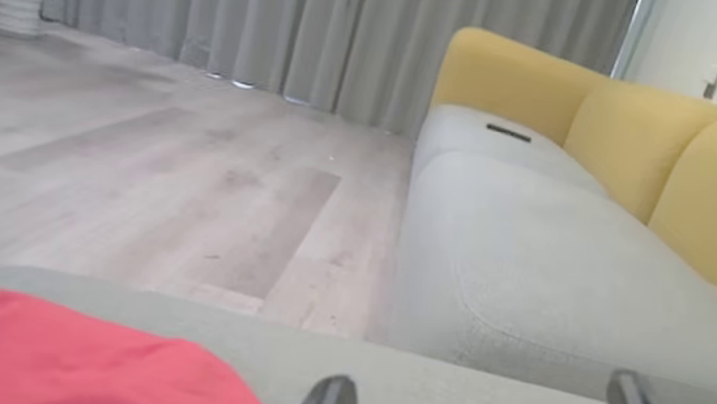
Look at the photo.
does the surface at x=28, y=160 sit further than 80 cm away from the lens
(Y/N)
Y
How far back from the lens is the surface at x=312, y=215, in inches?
roughly 77.7 in
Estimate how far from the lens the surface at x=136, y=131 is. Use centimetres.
roughly 231.4 cm
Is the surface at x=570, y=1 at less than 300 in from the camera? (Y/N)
Y
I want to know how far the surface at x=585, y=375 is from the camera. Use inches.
roughly 25.6 in
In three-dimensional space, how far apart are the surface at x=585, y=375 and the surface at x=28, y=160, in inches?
roughly 61.6 in
